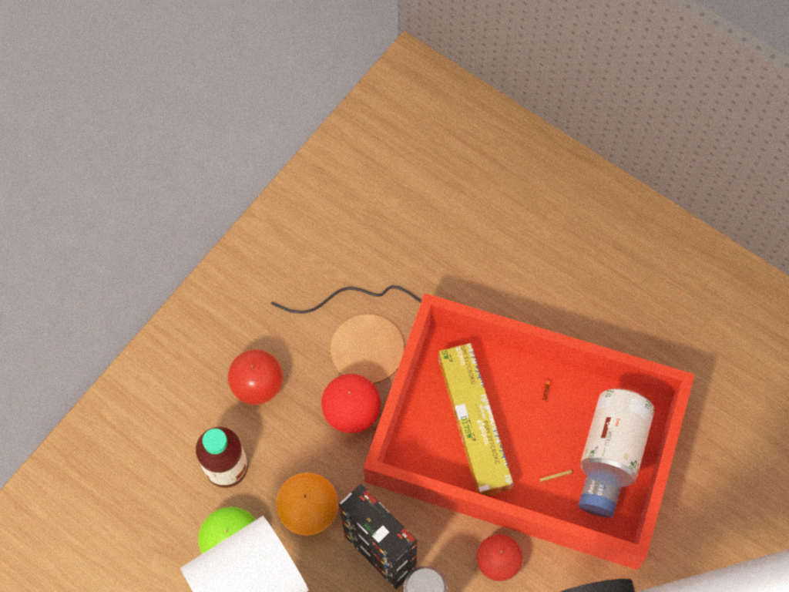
distance from the surface at (589, 186) to the can at (617, 437) is roughly 0.4 metres
The nearer to the camera, of the coaster at (367, 348) and the box at (378, 536), is the box.
Seen from the camera, the bottle at (222, 457) lies at a depth of 1.8 metres.
The surface at (169, 488) sits 1.9 metres from the camera.
The camera is separated from the surface at (589, 186) by 2.1 metres.
The distance between the camera and the can at (617, 437) comes out to 1.8 metres.
